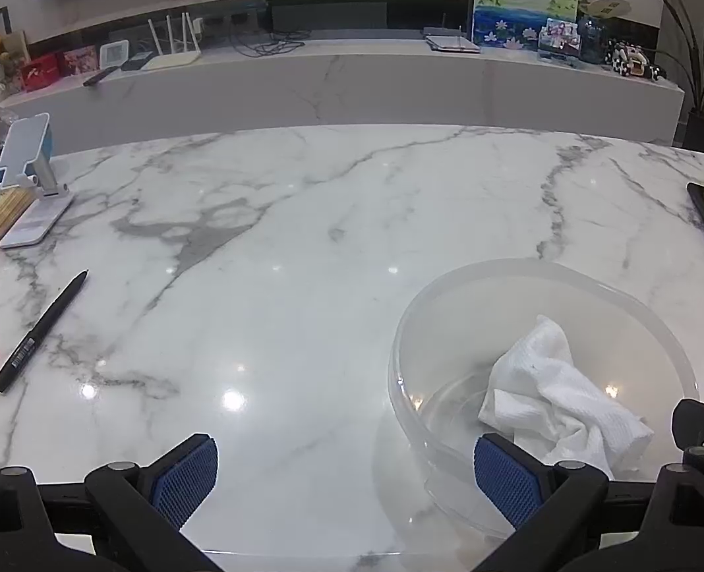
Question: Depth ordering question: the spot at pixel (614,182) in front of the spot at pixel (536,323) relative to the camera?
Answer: no

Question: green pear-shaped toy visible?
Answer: no

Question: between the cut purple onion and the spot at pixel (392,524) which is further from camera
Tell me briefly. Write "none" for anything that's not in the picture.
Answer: none

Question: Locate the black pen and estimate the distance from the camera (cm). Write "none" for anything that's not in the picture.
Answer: (39,330), 33.4 cm

